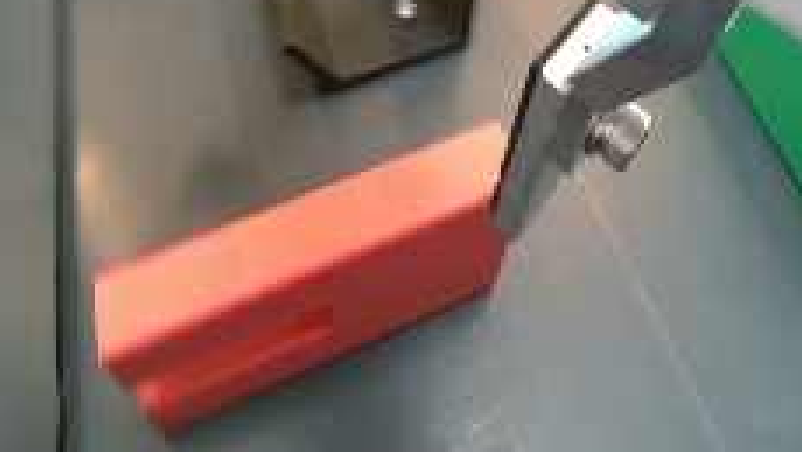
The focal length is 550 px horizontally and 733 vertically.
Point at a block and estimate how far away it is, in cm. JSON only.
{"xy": [208, 324], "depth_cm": 17.9}
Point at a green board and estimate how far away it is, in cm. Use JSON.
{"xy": [768, 64], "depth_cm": 27.3}
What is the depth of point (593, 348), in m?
0.23
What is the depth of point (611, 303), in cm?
24.2
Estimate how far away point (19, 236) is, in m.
0.24
